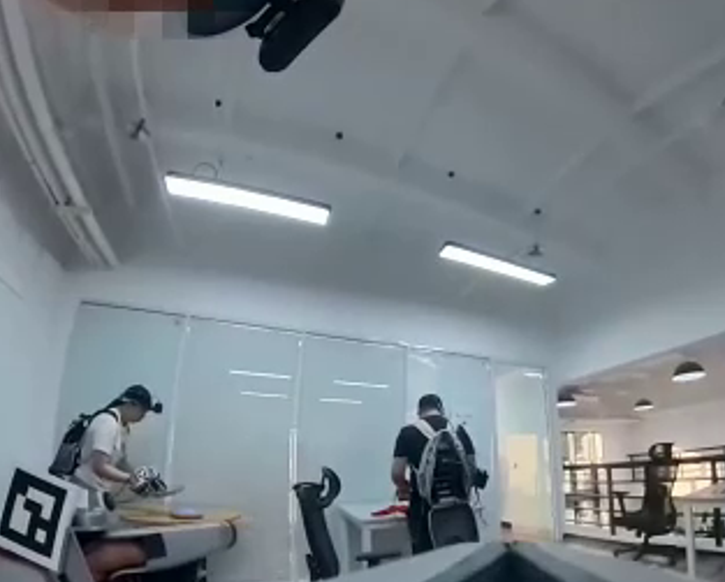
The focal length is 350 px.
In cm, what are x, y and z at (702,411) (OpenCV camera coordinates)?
(596.8, 197.4, 400.2)

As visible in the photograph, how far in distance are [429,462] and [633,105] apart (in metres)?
3.135

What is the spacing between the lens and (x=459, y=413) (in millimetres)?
3601

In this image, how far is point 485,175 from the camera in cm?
325.6

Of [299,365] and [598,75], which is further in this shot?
[299,365]

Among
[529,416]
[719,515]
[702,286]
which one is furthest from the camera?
[529,416]

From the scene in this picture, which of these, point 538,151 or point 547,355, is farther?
point 547,355

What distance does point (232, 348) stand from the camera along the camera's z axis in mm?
3484

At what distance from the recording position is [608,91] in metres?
2.194

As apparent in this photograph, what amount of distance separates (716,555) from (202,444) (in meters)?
4.702

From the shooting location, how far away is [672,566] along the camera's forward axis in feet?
4.776

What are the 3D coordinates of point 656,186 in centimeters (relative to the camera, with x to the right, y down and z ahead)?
(278.9, -125.0, 272.7)

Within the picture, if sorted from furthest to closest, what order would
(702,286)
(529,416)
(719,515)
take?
(529,416) → (702,286) → (719,515)

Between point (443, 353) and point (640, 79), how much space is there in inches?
127.37

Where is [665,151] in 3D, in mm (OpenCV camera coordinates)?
(2550, -1466, 2383)

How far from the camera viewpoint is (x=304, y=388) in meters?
3.448

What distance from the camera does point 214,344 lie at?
3.461m

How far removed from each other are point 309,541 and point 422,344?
2788 millimetres

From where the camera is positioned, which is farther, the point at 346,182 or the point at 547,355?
the point at 547,355

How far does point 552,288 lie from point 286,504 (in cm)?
423.8

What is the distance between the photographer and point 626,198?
2.986 metres

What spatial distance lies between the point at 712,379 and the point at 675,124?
4.602 metres

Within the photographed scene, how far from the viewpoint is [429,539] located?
182.6 cm
